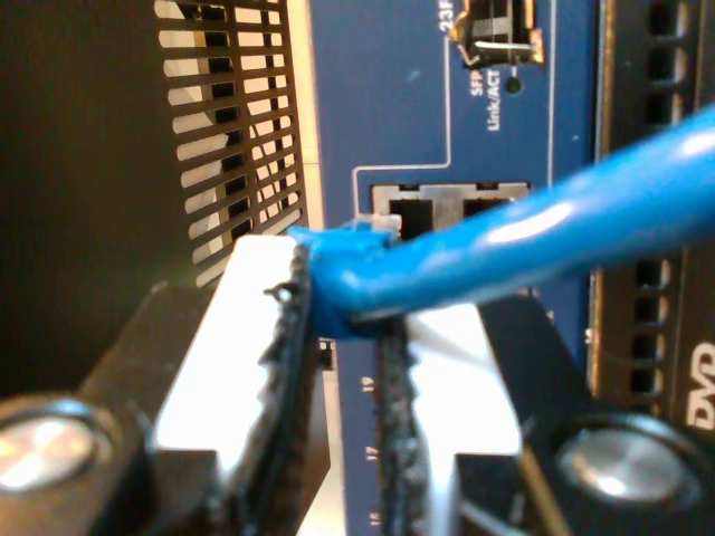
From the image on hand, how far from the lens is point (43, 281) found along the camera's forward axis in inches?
10.21

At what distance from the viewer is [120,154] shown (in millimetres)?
300

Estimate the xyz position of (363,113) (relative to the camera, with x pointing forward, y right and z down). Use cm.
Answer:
(10.7, 0.0, -2.4)

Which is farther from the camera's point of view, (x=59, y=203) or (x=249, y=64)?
(x=249, y=64)

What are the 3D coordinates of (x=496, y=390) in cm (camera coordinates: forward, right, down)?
(7.3, 1.4, 1.3)

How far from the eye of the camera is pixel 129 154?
307mm

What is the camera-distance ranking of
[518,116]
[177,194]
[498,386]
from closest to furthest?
[498,386], [518,116], [177,194]

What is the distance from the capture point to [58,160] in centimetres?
26.5

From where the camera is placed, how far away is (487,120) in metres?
0.102

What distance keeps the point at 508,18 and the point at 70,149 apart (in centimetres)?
22.2

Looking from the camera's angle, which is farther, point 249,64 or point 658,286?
point 249,64

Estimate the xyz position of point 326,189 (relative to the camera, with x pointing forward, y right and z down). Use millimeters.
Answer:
(113, -6, -13)

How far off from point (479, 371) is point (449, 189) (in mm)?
39

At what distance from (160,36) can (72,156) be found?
0.292 feet

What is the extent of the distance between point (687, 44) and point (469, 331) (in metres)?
0.044

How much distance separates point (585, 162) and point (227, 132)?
12.72 inches

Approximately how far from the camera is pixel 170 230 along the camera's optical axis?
0.340m

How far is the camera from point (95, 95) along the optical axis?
0.284 metres

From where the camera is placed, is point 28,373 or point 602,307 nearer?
point 602,307

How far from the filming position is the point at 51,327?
0.264 metres

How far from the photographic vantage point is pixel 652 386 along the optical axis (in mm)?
100

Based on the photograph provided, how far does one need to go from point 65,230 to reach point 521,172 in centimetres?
21.8

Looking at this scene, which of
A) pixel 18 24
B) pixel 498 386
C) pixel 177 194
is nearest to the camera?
pixel 498 386
